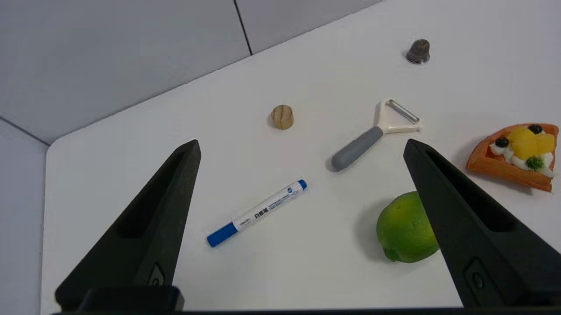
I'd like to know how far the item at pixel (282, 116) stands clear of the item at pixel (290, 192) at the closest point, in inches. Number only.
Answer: 4
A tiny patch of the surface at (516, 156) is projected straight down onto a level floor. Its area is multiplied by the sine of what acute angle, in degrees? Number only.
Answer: 37
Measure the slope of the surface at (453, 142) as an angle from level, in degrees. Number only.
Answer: 0
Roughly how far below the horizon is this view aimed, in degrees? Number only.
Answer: 59
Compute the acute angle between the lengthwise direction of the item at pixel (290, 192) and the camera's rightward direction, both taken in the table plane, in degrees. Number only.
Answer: 31
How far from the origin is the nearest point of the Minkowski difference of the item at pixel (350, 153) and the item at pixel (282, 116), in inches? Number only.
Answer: 3
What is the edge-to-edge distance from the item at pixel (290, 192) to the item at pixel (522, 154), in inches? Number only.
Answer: 8
